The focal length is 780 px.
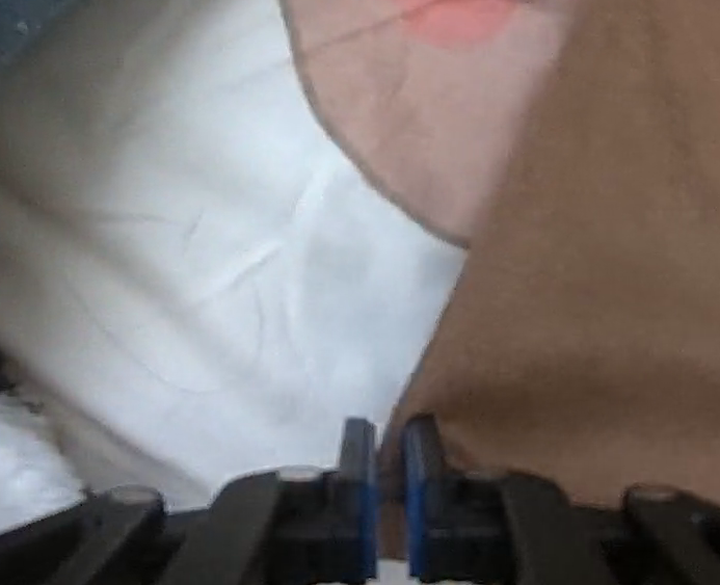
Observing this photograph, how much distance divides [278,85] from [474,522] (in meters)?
0.15

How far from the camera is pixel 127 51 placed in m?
0.21

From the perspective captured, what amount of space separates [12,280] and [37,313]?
12 mm

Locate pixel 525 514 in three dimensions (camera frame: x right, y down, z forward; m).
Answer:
(0.021, 0.029, 0.094)

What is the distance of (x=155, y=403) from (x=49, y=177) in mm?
74

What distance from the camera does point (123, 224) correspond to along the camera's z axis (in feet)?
0.71

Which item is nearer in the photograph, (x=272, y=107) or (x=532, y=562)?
(x=532, y=562)

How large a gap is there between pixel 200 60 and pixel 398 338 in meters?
0.10

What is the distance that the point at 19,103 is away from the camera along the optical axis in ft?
0.68

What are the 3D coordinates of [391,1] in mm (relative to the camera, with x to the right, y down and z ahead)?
(9, -86, 216)

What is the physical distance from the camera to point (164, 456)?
0.23 metres

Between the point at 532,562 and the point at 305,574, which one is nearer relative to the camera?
the point at 532,562

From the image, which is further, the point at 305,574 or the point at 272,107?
the point at 272,107

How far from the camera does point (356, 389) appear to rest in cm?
23.1

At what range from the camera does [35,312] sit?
8.49 inches

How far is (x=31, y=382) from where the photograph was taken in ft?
0.71

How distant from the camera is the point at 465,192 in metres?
0.23
